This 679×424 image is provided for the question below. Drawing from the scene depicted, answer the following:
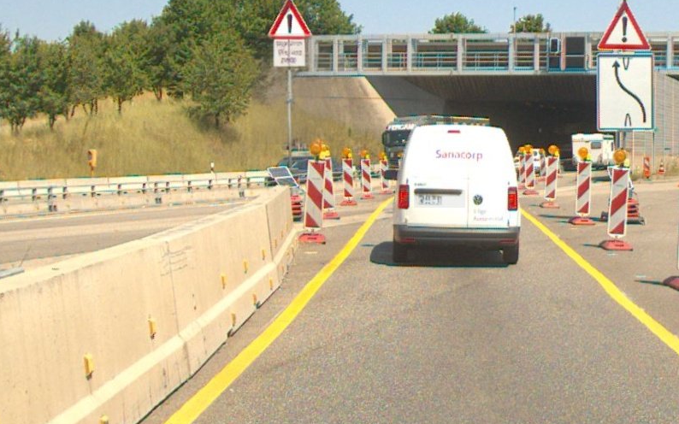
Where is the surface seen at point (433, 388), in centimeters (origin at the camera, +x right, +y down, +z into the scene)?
(61, 110, 905)

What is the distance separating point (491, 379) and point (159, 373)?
2.32 m

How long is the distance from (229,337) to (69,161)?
66.1m

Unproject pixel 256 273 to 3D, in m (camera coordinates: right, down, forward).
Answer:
(-0.80, 0.57, 13.80)

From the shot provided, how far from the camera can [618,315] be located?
43.1 ft

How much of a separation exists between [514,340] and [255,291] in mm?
2837

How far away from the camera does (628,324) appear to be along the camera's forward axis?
12.6 meters

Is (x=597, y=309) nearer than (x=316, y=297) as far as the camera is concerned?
Yes

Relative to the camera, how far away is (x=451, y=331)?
1212 cm

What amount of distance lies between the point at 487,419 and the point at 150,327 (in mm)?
2077

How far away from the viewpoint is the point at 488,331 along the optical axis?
39.6 ft

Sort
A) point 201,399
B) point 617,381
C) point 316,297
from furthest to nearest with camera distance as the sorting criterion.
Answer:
point 316,297 > point 617,381 > point 201,399

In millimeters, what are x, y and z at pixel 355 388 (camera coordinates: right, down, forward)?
(108, 1096, 9100)

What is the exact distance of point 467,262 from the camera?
1906 centimetres

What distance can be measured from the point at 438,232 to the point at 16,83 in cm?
6329

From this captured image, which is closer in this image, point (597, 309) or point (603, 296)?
point (597, 309)

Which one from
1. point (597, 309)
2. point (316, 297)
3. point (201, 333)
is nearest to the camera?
point (201, 333)

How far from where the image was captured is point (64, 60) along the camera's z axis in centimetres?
7976

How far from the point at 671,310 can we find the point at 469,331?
2602 millimetres

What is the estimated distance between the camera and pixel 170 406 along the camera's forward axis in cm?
852

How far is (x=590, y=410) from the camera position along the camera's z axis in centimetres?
837

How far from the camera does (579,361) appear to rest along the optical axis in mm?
10305

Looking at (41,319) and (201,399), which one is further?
(201,399)
